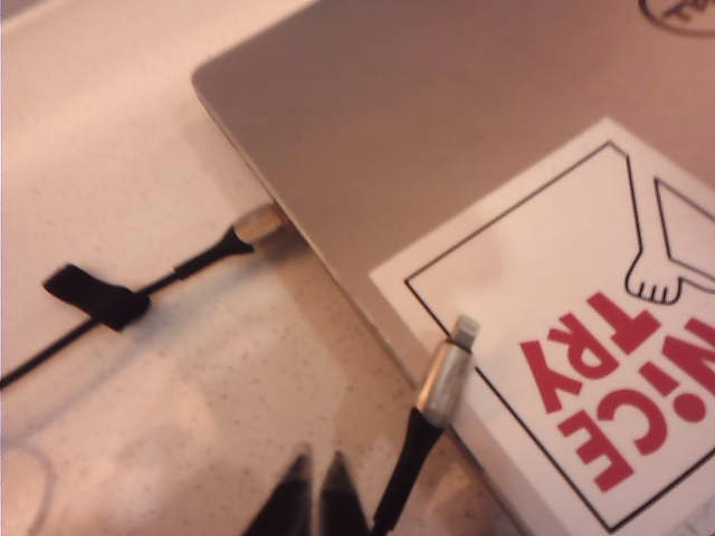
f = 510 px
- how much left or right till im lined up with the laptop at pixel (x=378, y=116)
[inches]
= right 0.5
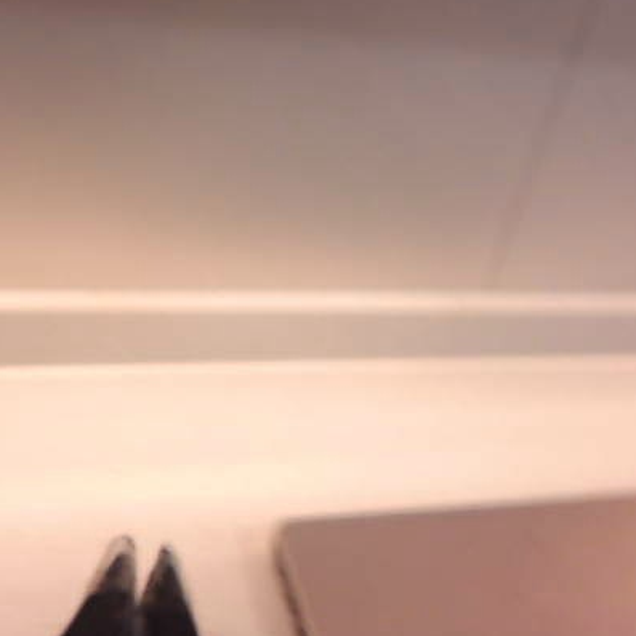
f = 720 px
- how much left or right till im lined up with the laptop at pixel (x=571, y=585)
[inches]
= right 7.3
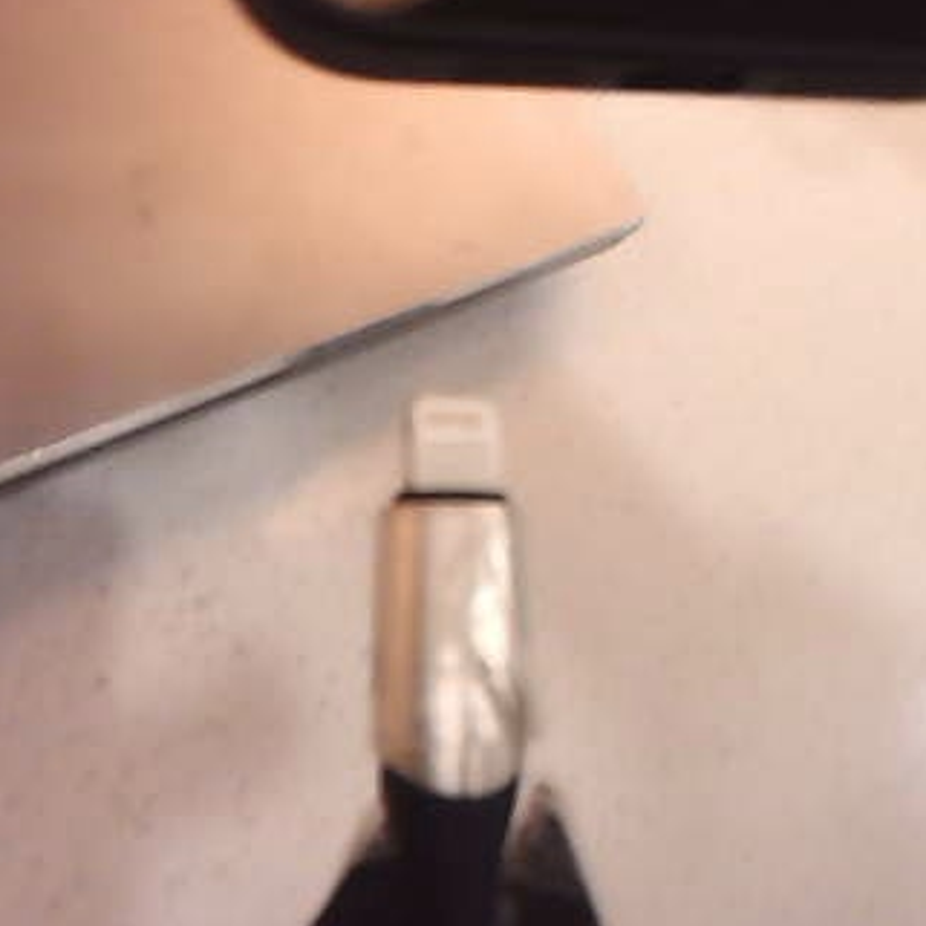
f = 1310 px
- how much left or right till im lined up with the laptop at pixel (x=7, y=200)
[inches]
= left 3.5
